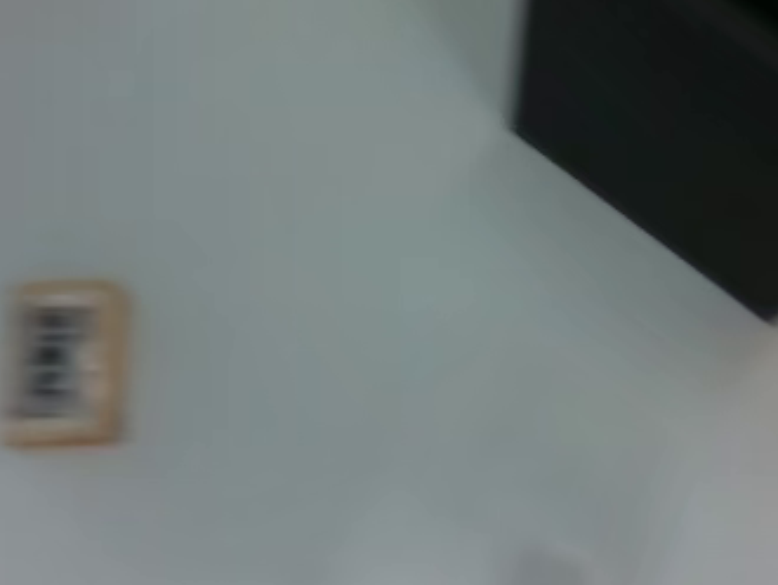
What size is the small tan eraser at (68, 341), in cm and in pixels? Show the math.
Real size ≈ 3.4 cm
Edge pixels: (63, 444), (72, 281)
Size in the image = √((72 - 63)² + (444 - 281)²) = 163 px
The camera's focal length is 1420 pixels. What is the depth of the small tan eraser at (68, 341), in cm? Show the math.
Depth = focal length × real size / size in the image = 1420 × 3.4 / 163 = 29.6 cm
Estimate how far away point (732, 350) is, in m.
0.29
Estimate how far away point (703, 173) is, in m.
0.25
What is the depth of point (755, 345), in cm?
29.3
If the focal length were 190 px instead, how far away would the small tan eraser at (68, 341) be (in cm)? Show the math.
Depth = focal length × real size / size in the image = 190 × 3.4 / 163 = 4.0 cm
